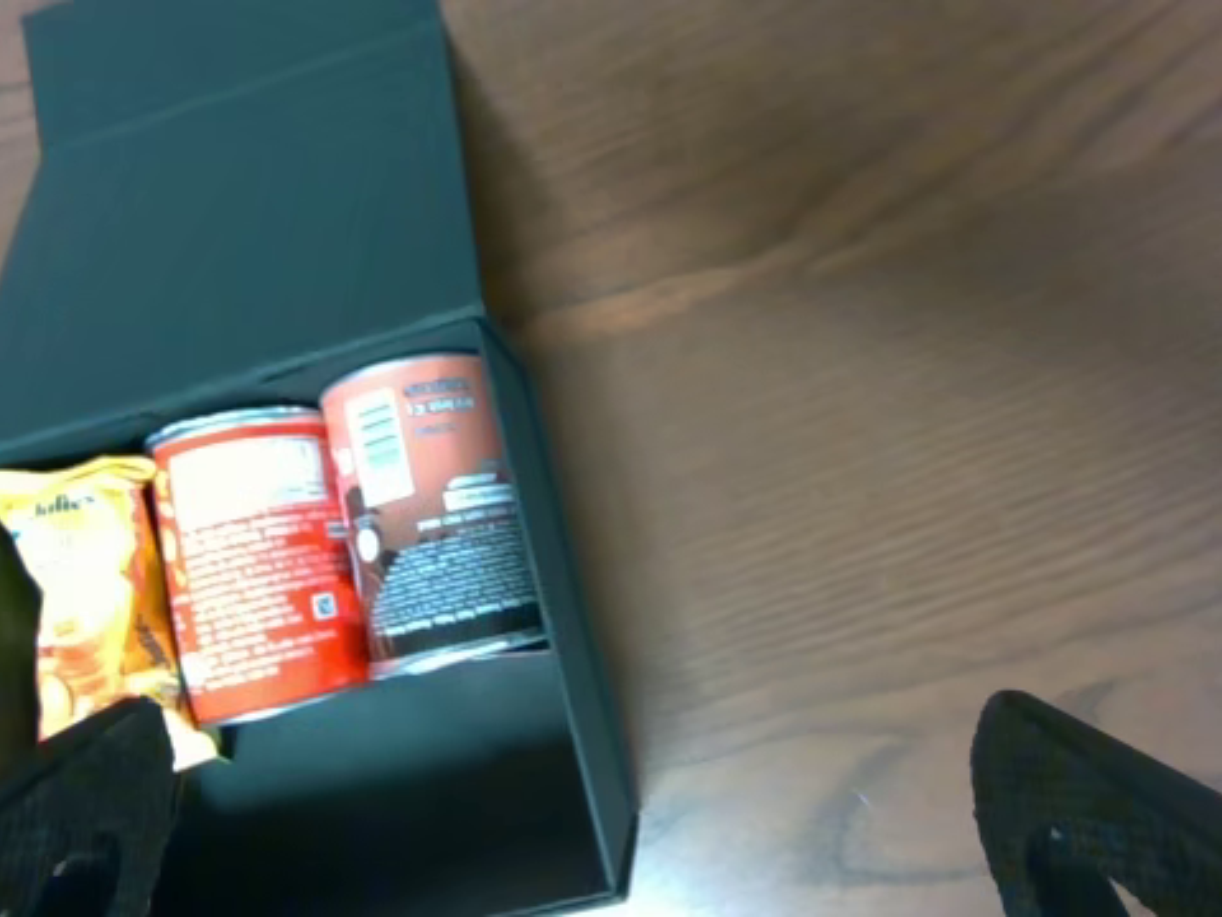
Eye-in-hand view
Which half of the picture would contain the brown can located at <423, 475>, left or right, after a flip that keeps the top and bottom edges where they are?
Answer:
right
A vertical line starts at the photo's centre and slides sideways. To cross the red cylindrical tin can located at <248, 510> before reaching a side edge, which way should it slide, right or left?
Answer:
left
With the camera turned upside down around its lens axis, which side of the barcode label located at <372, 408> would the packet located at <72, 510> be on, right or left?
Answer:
right
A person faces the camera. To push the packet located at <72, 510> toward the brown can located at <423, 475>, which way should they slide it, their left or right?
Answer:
left
